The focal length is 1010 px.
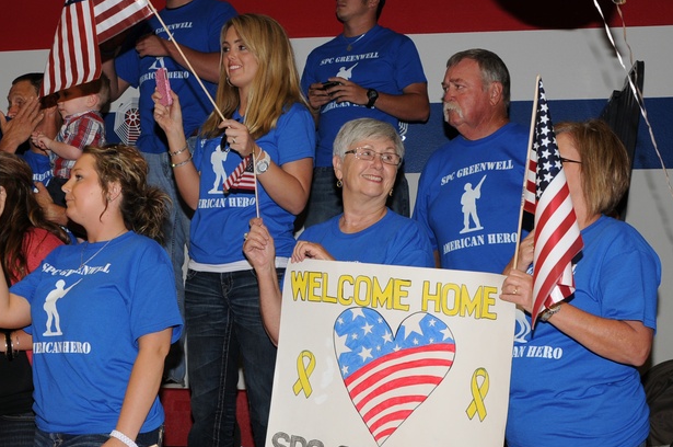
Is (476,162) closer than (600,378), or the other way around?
(600,378)

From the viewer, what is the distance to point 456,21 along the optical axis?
6.24 m

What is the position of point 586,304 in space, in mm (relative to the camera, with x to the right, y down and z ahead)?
(780, 253, 3222)

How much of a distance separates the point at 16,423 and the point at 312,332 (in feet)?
3.72

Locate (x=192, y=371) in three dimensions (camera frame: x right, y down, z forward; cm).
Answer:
(-59, 61, 410)

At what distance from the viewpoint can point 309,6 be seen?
20.8ft

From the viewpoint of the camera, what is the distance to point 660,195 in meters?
5.97

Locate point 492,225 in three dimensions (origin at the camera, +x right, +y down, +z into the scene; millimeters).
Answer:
(598, 8, 3936)

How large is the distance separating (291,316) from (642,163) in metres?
3.16

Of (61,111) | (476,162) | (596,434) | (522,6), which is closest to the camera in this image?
(596,434)

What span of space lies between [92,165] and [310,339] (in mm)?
970

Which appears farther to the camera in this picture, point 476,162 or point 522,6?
point 522,6

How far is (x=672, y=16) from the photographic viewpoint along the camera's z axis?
20.0 feet

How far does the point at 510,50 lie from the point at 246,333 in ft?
9.66

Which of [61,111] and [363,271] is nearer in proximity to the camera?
[363,271]

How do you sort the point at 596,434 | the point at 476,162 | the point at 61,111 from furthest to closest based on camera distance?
the point at 61,111
the point at 476,162
the point at 596,434

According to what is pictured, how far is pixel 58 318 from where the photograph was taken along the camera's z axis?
10.9 ft

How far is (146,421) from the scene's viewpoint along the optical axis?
11.0ft

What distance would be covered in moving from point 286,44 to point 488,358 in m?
1.69

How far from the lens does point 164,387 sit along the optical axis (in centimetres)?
563

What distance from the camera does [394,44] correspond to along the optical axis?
220 inches

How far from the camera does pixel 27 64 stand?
6618mm

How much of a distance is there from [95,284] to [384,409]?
105cm
